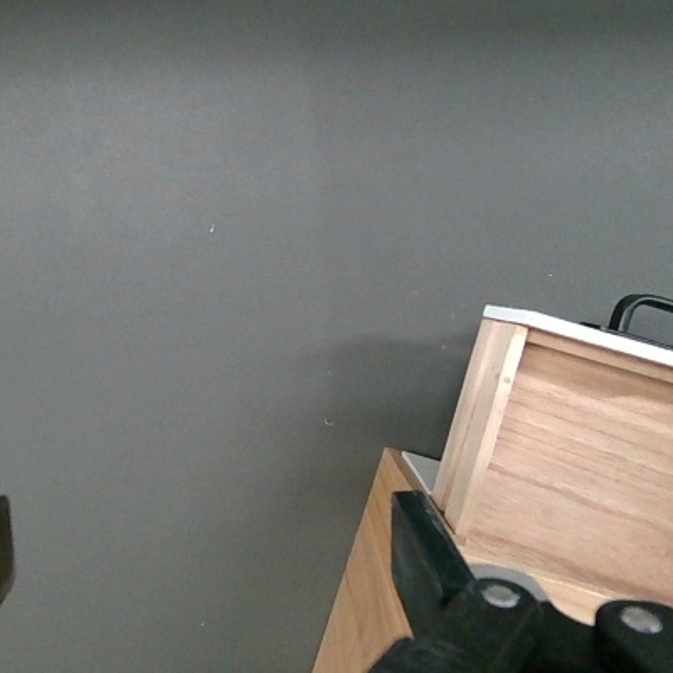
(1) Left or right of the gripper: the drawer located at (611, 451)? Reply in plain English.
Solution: I'd say right.
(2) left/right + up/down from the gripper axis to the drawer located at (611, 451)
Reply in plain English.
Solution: Go 27.0 centimetres right and 7.9 centimetres down.
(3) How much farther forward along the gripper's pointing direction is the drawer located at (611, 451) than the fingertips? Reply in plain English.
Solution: Roughly 29.1 centimetres ahead of the tips.
